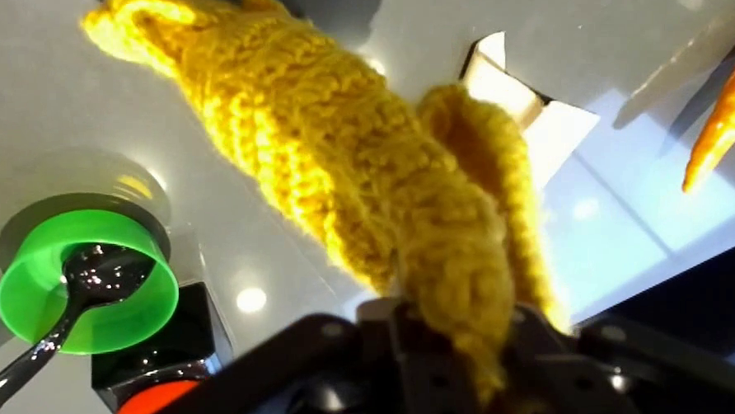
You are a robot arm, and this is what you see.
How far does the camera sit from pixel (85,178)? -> around 39.4 centimeters
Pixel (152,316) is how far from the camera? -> around 42.6 centimeters
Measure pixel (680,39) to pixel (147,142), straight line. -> around 39.9 centimeters
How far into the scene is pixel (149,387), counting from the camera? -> around 40.8 centimeters
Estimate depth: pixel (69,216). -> around 39.5 centimeters
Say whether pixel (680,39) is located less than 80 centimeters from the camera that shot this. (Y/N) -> Y
